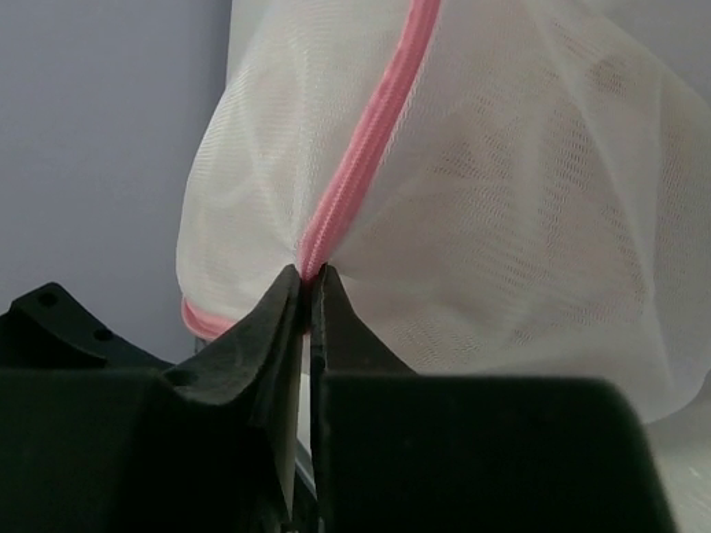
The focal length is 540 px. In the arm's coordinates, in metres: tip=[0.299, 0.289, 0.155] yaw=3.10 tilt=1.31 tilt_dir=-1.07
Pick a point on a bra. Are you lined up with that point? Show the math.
Bra: pixel (525, 188)
Where the gripper would land if lowered vertically: (638, 274)
Gap right in the image ≈ 0.034 m (as if seen from straight overhead; perspective puts the point's pixel left of the landing spot)
Gap up in the image ≈ 0.023 m
Image right, in the arm's axes = (cos(yaw), sin(yaw)) = (cos(3.10), sin(3.10)) = (-0.999, 0.042)
Image up, in the arm's axes = (-sin(yaw), cos(yaw)) = (-0.042, -0.999)
Move = gap right · image right + gap up · image up = 0.034 · (-0.999, 0.042) + 0.023 · (-0.042, -0.999) = (-0.035, -0.022) m
Goal = tip + move = (0.299, 0.289) + (-0.035, -0.022) = (0.264, 0.267) m
Distance to move = √((-0.035)² + (-0.022)²) = 0.041 m
Lined up (within 0.02 m)? 0.041 ≥ 0.02, so no
